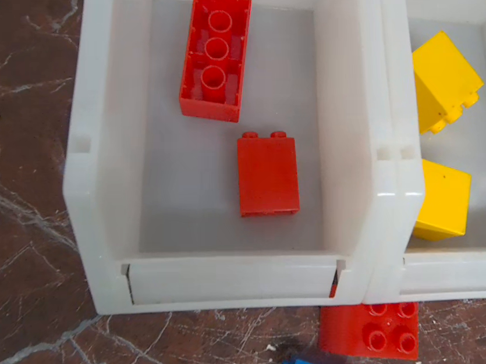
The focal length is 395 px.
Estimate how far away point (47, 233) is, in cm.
20.1
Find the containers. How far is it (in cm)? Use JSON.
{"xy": [234, 280], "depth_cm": 17.4}
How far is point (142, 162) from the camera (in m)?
0.21
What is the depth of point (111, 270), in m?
0.16
